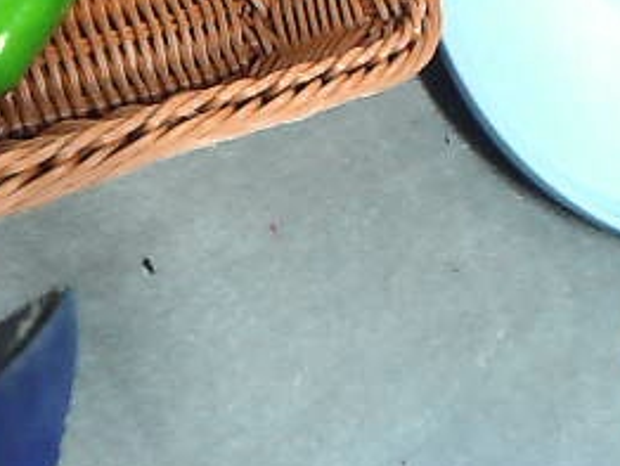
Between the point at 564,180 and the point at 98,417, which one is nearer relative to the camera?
the point at 98,417

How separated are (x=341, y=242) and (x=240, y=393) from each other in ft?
0.200

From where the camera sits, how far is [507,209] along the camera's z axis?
38.5 cm

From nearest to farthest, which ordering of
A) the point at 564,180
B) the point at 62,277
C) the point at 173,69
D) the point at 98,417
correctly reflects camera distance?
the point at 98,417 → the point at 62,277 → the point at 173,69 → the point at 564,180

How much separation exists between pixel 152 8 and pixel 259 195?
0.071 meters

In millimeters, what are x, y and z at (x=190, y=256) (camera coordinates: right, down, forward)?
(-37, 7, 335)

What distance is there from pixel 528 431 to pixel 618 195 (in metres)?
0.099

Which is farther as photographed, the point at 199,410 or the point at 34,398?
the point at 199,410

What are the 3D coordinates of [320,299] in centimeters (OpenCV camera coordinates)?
(0.3, 2.1, 34.6)

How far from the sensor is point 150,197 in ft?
1.102

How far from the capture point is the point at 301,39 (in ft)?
1.148

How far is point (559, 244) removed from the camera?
1.273 ft

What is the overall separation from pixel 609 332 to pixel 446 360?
2.65 inches

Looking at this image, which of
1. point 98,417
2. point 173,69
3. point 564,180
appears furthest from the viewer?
point 564,180

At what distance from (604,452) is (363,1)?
0.839ft

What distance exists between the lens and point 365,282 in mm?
354

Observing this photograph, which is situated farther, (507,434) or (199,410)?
(507,434)

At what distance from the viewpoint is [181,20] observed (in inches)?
13.79

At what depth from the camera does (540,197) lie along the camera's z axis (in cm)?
39.2

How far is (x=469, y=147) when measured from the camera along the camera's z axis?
1.273 ft

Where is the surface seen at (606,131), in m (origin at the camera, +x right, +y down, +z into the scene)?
(0.116, -0.039, 0.412)

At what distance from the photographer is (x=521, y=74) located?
40.5cm
